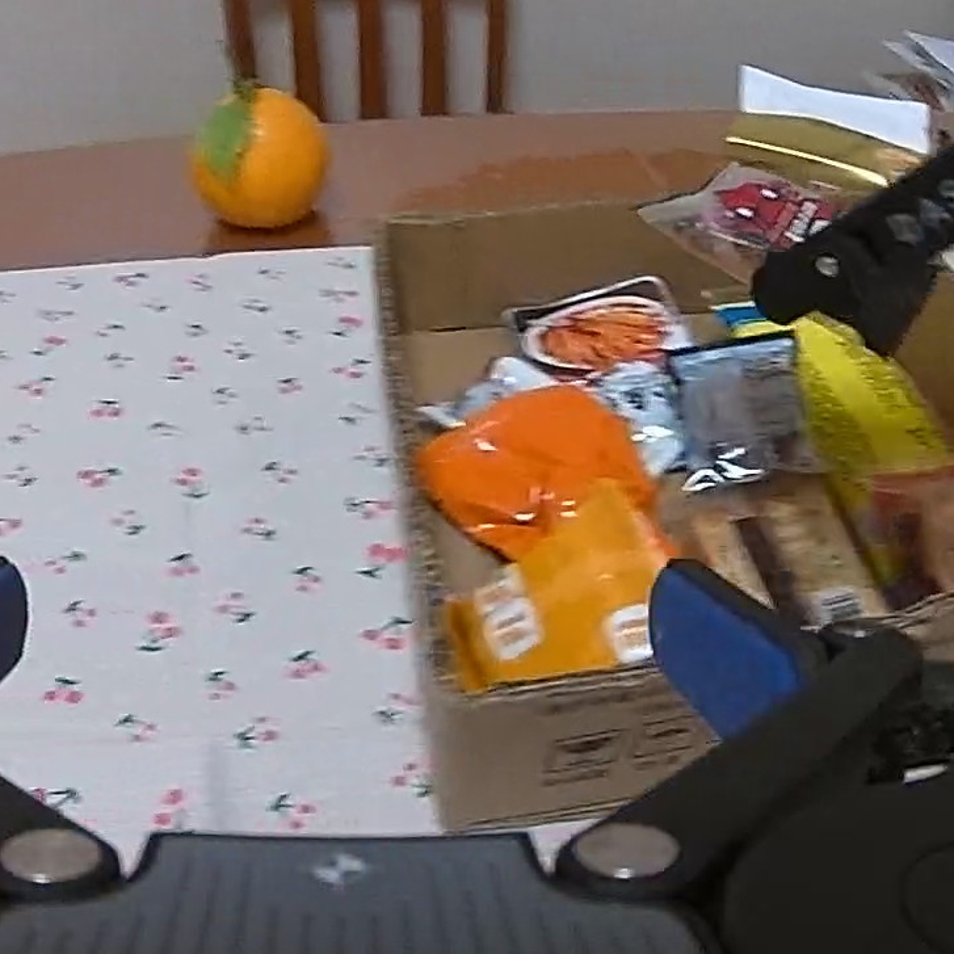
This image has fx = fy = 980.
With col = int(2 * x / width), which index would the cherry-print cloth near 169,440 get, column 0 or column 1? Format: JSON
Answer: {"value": "column 0"}
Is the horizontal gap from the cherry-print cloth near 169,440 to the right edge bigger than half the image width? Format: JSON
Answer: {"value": "yes"}
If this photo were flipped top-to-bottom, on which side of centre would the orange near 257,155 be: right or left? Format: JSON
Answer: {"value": "left"}
